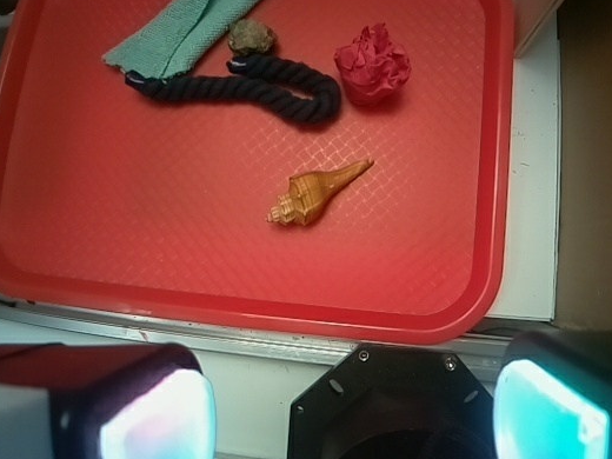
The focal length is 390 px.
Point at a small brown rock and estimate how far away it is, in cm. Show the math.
Location: (252, 35)
Endpoints: (228, 38), (273, 33)
Apparent size = √((273 − 228)² + (38 − 33)²) = 45 px
Real size ≈ 3.3 cm
Distance = focal length × real size ÷ apparent size = 390 × 3.3 ÷ 45 = 28.6 cm
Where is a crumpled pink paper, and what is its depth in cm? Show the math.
Location: (371, 62)
Endpoints: (352, 41), (391, 96)
Apparent size = √((391 − 352)² + (96 − 41)²) = 67 px
Real size ≈ 4.5 cm
Distance = focal length × real size ÷ apparent size = 390 × 4.5 ÷ 67 = 26.2 cm
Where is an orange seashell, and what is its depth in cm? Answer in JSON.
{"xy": [317, 191], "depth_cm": 27.3}
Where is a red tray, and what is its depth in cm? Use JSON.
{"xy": [54, 233], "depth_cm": 29.9}
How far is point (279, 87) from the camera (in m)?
0.301
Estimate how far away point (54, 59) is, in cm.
31.2
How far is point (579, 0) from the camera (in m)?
0.277
